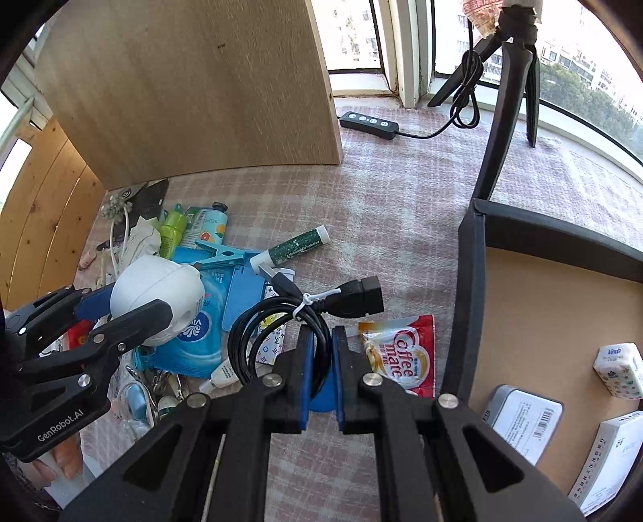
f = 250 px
what is distance between the surface at x=135, y=304 and the surface at x=371, y=206
Give it in centimeters. Use a full sentence.
Answer:
distance from the surface at x=135, y=304 to the surface at x=371, y=206 is roughly 20.0 centimeters
Relative to the camera, is the surface at x=353, y=451 nearer than the surface at x=135, y=304? Answer yes or no.
Answer:
no
The surface at x=466, y=191 is it farther from camera than the surface at x=232, y=331? Answer yes or no.
Answer:
yes
Please compare the surface at x=312, y=353 and the surface at x=371, y=206 and say which is nearer to the camera. Use a full sentence.
Answer:
Of the surface at x=312, y=353 and the surface at x=371, y=206, the shallower in depth is the surface at x=312, y=353.
Camera distance of the surface at x=163, y=353? Give it in centimeters. Tell me briefly.
Answer:
The surface at x=163, y=353 is at a depth of 18.9 centimeters.
What is the direct line distance between the surface at x=163, y=353 and the surface at x=353, y=451? Give it in centimeters. Use a full sentence.
Answer:
The surface at x=163, y=353 and the surface at x=353, y=451 are 19.0 centimeters apart.
The surface at x=232, y=331 to the surface at x=466, y=191, how far? Give it in centimeters. Use a full sentence.
Answer:
distance from the surface at x=232, y=331 to the surface at x=466, y=191 is roughly 22.8 centimeters
